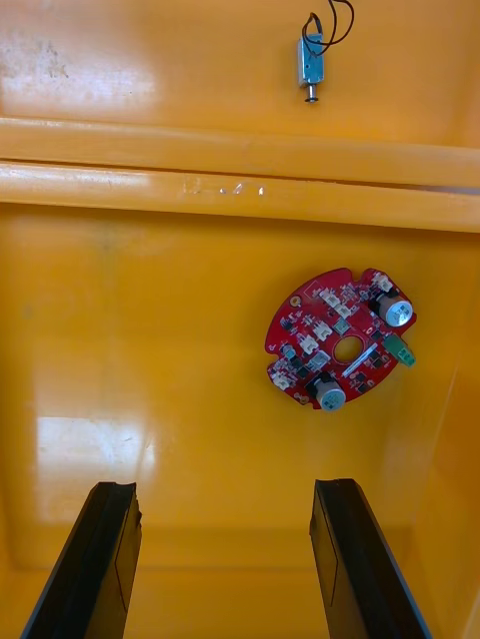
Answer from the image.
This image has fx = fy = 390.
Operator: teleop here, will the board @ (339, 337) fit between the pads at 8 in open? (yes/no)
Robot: yes
